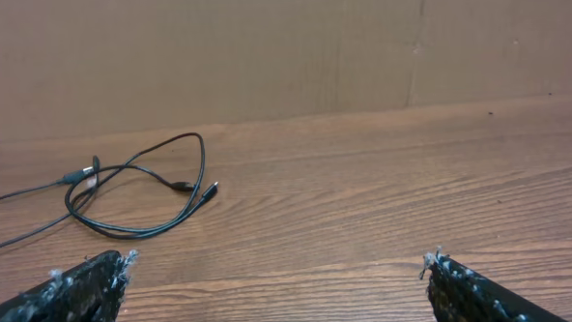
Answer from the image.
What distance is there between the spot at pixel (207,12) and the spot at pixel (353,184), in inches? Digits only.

14.4

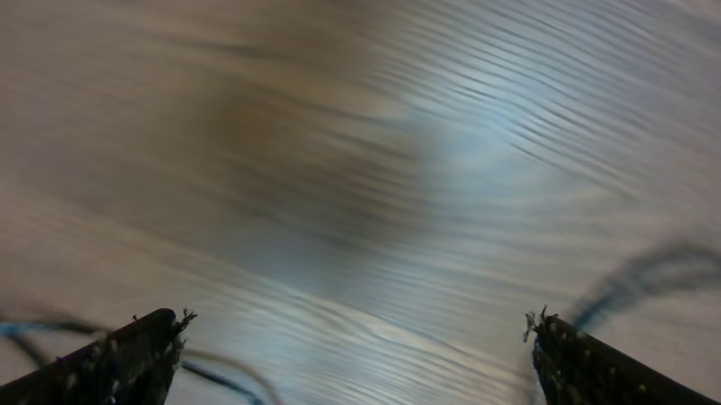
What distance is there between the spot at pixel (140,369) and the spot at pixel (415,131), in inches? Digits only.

6.3

